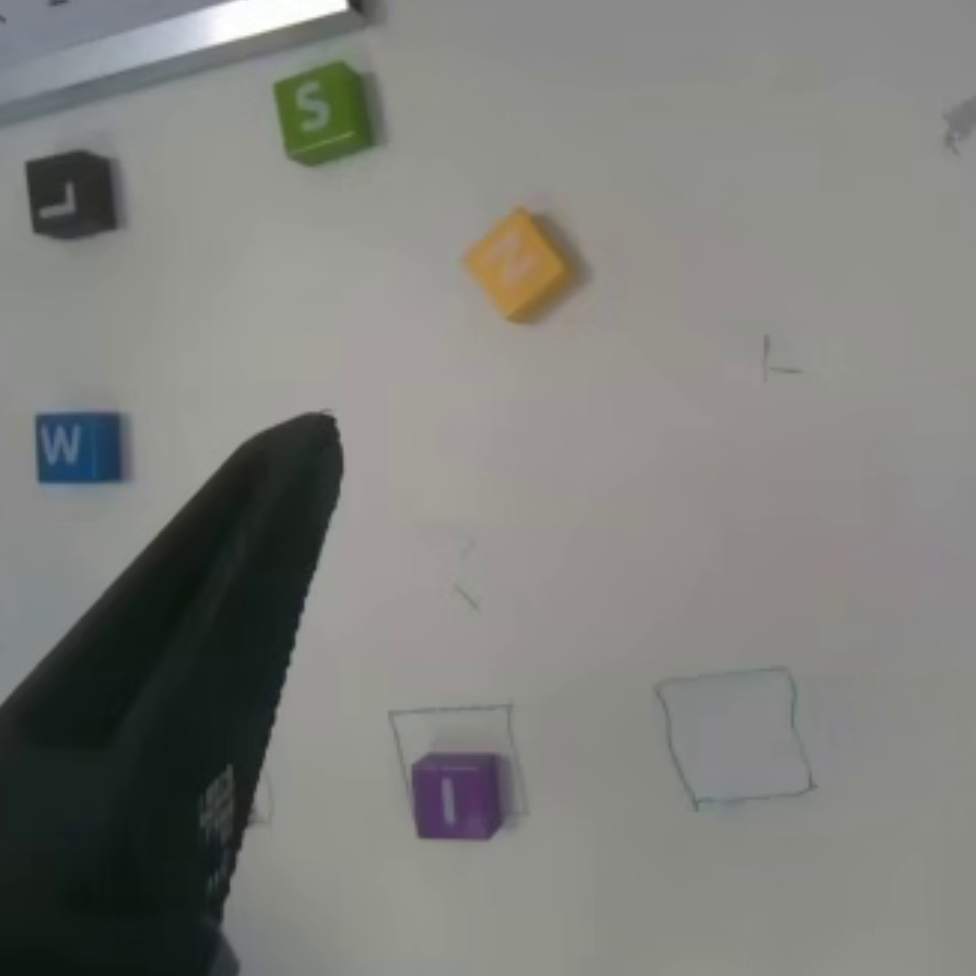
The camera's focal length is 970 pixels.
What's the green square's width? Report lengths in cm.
3.2 centimeters
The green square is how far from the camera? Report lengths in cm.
36.1 centimeters
